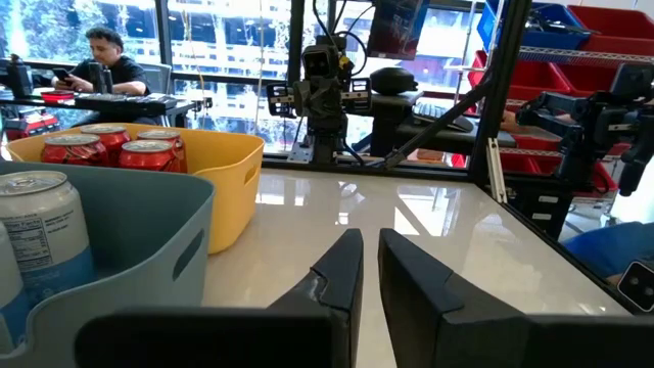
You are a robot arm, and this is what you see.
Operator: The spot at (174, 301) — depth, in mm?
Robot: 245 mm
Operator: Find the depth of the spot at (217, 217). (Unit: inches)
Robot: 15.4 in
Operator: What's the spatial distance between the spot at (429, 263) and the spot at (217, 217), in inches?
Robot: 13.8 in
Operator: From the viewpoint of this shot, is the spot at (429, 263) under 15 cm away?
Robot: yes
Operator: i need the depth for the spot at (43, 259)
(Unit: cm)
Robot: 26.8 cm
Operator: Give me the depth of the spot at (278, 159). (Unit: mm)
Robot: 801 mm
